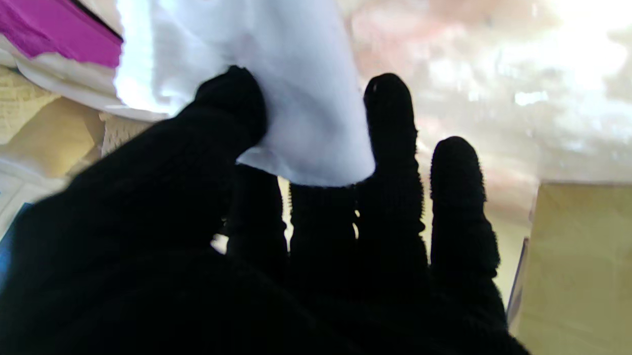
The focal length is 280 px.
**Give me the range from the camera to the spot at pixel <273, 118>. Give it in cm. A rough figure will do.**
10cm

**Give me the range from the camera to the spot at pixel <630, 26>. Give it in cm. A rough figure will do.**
8cm

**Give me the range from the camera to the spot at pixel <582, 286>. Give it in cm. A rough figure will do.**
19cm

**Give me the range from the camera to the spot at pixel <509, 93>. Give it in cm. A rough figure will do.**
13cm

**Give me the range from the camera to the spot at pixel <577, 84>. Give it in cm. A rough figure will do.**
11cm

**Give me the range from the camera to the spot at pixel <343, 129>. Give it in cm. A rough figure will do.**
9cm

